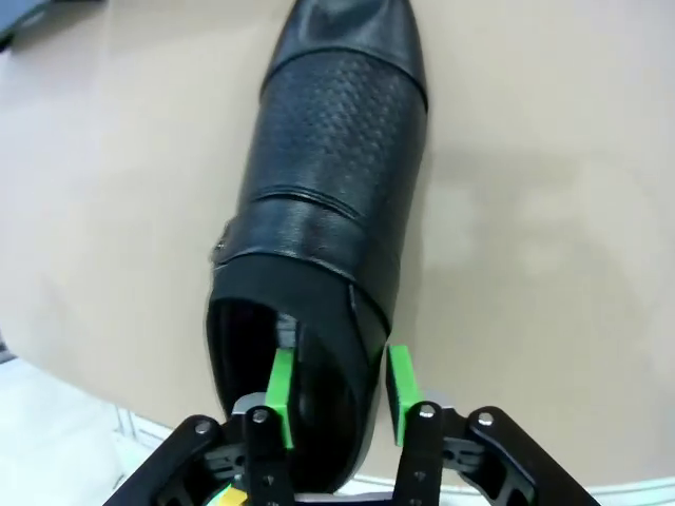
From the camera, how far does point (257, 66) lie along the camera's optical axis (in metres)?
0.206

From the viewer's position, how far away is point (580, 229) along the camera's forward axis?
17.1cm

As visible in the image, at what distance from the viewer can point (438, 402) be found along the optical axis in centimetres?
10.9

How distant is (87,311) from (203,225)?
0.540ft

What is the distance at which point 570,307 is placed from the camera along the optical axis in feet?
0.586

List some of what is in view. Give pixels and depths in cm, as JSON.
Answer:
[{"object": "glossy black leather loafer", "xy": [338, 158], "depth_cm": 14.1}]

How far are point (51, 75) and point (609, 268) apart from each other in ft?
1.556

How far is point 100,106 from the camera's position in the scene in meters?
0.250

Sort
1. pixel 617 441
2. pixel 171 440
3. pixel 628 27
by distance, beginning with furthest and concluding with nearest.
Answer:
1. pixel 617 441
2. pixel 628 27
3. pixel 171 440

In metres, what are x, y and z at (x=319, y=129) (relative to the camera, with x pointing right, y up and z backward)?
(-0.007, 0.051, -0.143)

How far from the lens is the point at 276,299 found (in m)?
0.119

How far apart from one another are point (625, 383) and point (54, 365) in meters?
0.513

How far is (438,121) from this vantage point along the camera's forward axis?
183 mm

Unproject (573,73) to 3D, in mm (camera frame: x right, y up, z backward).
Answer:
(123, 98, -156)

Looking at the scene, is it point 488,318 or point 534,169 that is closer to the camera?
point 534,169

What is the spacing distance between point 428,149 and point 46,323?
0.401m

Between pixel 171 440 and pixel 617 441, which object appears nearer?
pixel 171 440

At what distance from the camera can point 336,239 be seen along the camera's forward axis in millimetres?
133
